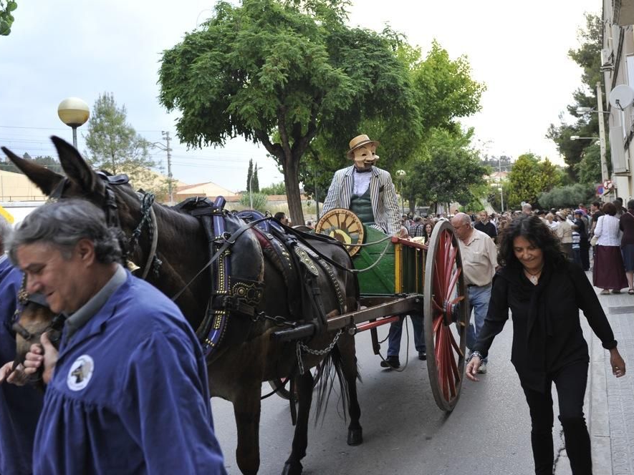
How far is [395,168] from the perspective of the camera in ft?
102

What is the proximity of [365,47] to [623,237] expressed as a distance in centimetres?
1344

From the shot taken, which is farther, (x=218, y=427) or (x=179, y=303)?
(x=218, y=427)

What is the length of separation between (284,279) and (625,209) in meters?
11.3

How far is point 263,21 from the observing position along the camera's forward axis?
69.6 feet

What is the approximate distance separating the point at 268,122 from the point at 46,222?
20621mm

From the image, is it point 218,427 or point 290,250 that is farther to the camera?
point 218,427

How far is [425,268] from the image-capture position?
5.32 meters

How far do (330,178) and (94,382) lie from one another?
94.8 ft

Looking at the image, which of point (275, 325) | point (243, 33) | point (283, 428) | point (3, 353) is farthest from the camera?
point (243, 33)

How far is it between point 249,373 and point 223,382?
15cm

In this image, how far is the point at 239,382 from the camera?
3.60 m

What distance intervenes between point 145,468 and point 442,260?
471cm

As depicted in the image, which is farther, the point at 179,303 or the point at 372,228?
the point at 372,228

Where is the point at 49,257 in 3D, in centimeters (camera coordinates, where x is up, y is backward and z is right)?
(-5, -164, -67)

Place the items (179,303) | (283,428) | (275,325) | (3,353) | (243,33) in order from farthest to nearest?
(243,33) → (283,428) → (275,325) → (179,303) → (3,353)

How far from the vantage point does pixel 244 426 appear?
11.7 ft

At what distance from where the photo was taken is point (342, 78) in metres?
20.6

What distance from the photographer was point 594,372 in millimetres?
6808

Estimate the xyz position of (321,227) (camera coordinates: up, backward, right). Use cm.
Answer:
(9, -598, 4)

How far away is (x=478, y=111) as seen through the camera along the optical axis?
119 ft

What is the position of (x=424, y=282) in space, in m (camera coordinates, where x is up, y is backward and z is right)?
(-0.39, -5.65, 0.94)

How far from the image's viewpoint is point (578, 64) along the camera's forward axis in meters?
53.4
